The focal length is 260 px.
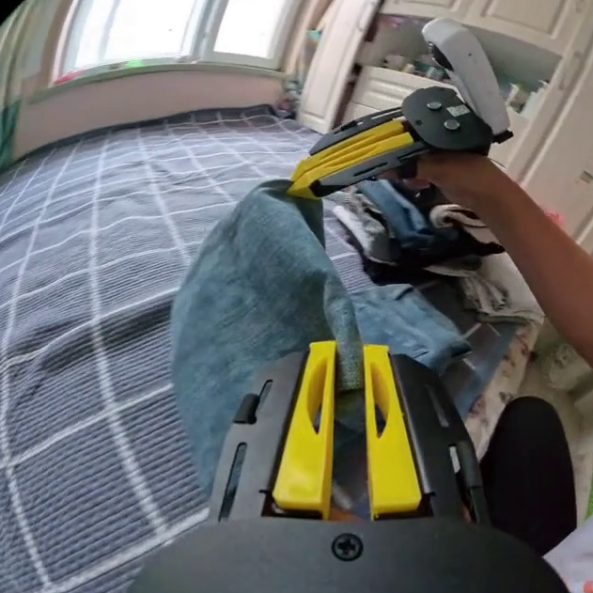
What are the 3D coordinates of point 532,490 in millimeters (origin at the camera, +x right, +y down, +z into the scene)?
(330, 269, 204)

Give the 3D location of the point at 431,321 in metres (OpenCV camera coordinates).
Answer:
(0.216, 0.036, 0.386)

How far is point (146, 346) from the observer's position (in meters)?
0.326

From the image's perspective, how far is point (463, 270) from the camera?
1.760 feet

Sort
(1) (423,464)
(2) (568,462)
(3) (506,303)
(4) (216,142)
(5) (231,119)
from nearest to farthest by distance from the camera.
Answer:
(1) (423,464) < (2) (568,462) < (3) (506,303) < (4) (216,142) < (5) (231,119)

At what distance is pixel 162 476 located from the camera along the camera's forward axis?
0.213m

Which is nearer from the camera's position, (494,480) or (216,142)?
(494,480)

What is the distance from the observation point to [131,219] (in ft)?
1.773

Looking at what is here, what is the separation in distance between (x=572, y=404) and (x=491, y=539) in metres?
1.923

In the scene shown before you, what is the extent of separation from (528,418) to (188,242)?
0.697 m

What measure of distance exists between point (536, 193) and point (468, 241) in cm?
61.4

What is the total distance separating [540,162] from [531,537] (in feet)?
3.580

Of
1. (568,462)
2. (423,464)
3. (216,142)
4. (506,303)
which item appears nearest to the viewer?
(423,464)

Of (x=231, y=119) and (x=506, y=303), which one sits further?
(x=231, y=119)

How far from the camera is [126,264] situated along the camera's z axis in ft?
1.427

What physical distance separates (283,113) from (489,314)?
1.682 metres

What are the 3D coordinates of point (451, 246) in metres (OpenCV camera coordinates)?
(0.295, -0.108, 0.457)

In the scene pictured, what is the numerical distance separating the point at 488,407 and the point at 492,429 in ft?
0.136

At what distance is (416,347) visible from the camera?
329 millimetres

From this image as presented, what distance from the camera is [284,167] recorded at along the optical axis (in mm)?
928

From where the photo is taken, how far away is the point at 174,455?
23.3cm

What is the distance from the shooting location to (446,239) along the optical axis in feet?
1.385
